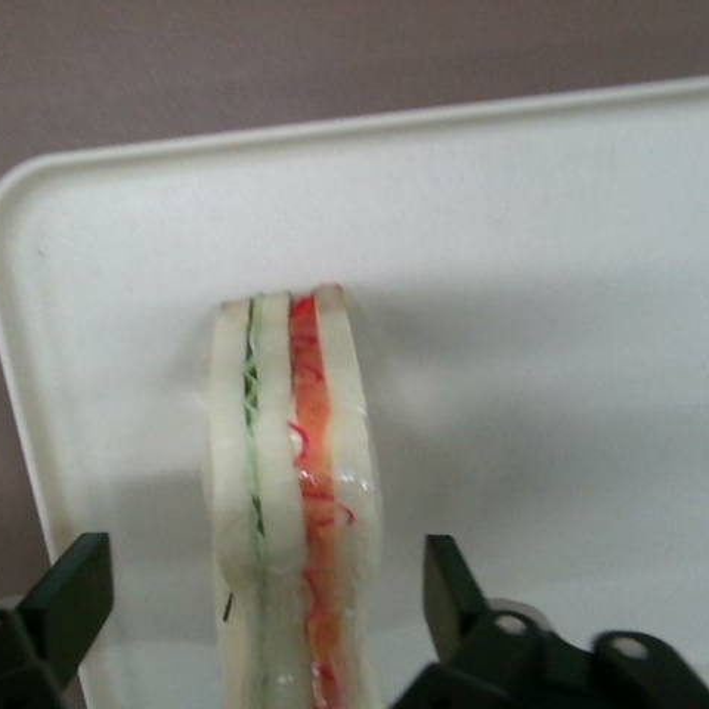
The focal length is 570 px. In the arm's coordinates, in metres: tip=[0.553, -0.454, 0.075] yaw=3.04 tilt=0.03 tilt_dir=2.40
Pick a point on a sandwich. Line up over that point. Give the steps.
Sandwich: pixel (288, 488)
Spot straight below the gripper: (271, 545)
Error right in the picture ~ 0.005 m
Error up in the picture ~ 0.022 m
Picture right, in the arm's axes = (cos(yaw), sin(yaw)) = (cos(3.04), sin(3.04)) = (-0.995, 0.101)
Picture up, in the arm's axes = (-sin(yaw), cos(yaw)) = (-0.101, -0.995)
Move = error right * picture right + error up * picture up = 0.005 * (-0.995, 0.101) + 0.022 * (-0.101, -0.995) = (-0.007, -0.021) m
New position = tip + move = (0.553, -0.454) + (-0.007, -0.021) = (0.546, -0.475) m
Length of the move = sqrt((-0.007)**2 + (-0.021)**2) = 0.022 m
Already lined up (within 0.02 m)? 0.022 >= 0.02, so no
